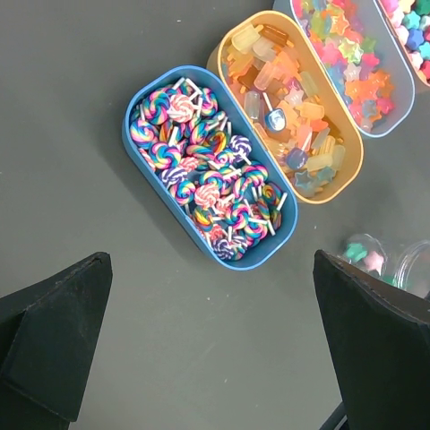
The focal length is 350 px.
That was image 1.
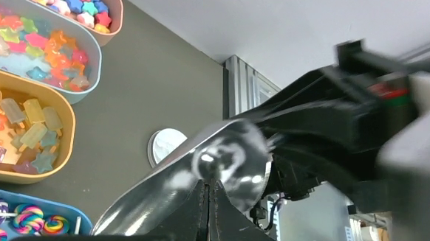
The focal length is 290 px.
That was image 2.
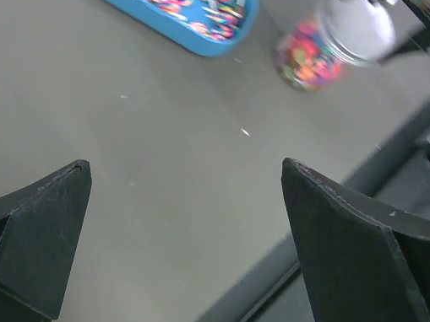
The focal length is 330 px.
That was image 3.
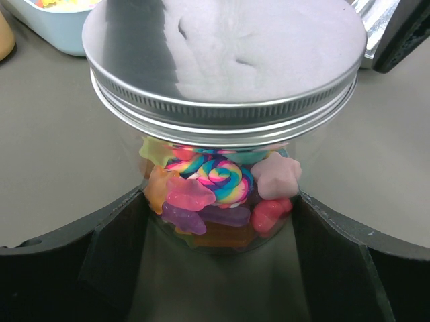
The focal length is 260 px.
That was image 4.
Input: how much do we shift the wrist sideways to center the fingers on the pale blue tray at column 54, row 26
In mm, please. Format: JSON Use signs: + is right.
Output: {"right_mm": -129}
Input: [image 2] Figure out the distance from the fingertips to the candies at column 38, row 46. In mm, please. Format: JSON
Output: {"value_mm": 318}
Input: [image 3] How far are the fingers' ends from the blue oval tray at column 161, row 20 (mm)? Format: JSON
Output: {"value_mm": 245}
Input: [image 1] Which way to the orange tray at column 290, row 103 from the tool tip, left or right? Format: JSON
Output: {"value": "right"}
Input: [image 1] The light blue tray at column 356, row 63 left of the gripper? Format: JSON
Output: {"value": false}
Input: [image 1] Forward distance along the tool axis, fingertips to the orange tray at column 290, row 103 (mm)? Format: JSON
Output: {"value_mm": 244}
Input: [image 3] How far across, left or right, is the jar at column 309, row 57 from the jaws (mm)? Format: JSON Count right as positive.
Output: {"right_mm": 141}
